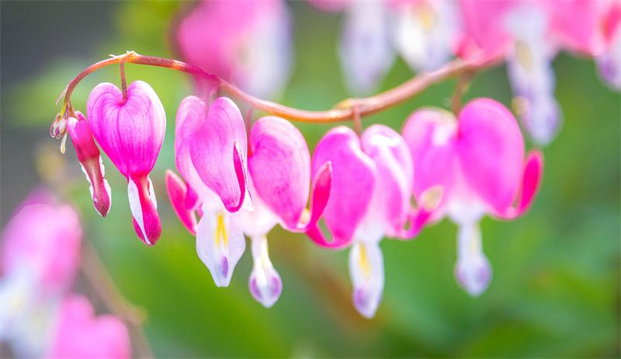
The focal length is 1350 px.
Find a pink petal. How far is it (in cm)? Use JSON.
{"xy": [344, 183], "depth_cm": 20.6}
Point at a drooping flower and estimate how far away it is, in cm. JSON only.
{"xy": [473, 175], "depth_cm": 22.4}
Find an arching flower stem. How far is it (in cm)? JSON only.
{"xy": [284, 110], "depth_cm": 20.3}
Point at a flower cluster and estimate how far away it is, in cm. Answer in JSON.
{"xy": [289, 174], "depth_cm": 20.1}
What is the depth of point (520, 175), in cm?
22.6
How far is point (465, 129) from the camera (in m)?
0.23
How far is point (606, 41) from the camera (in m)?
0.24
